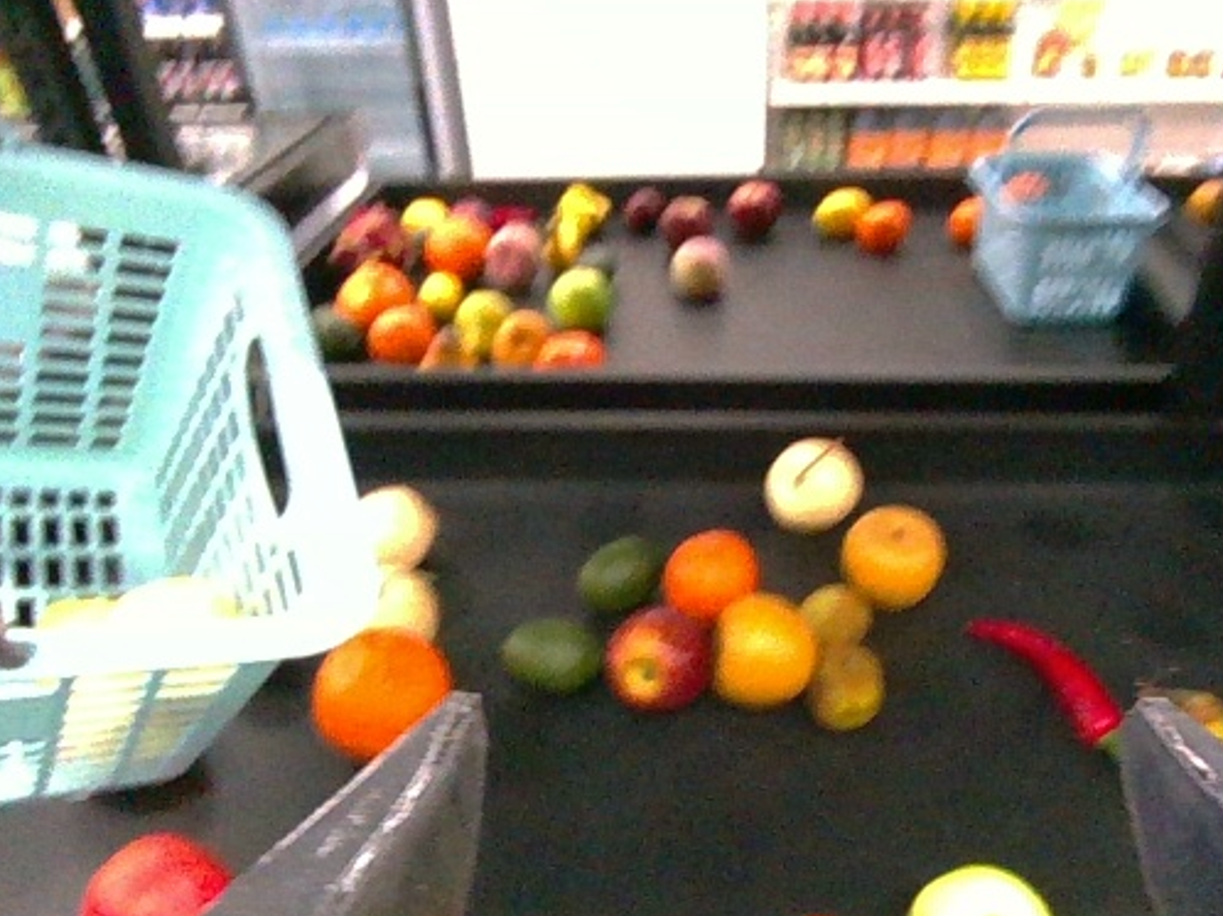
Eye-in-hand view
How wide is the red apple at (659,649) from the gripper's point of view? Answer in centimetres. roughly 7.9 centimetres
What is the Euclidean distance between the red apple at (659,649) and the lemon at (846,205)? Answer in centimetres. roughly 115.7 centimetres
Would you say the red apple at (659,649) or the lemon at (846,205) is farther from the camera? the lemon
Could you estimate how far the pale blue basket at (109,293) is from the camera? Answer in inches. roughly 19.8 inches
